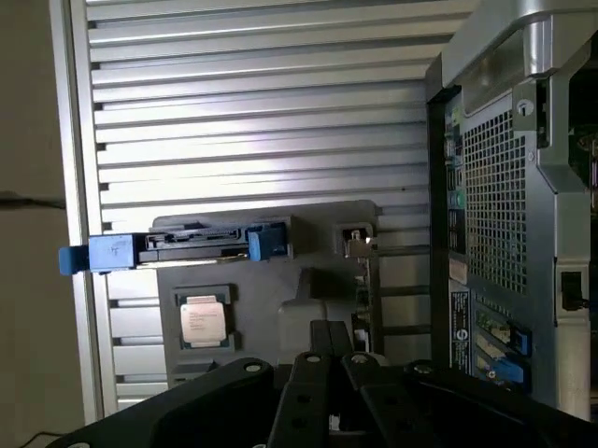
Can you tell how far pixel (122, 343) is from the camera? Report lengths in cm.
37.0 centimetres
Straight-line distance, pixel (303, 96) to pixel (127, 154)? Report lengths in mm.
180 millimetres
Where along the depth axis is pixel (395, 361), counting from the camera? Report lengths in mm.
354 millimetres
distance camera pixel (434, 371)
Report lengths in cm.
10.3 centimetres
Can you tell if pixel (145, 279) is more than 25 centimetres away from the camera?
Yes
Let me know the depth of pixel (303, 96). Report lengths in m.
0.345 metres
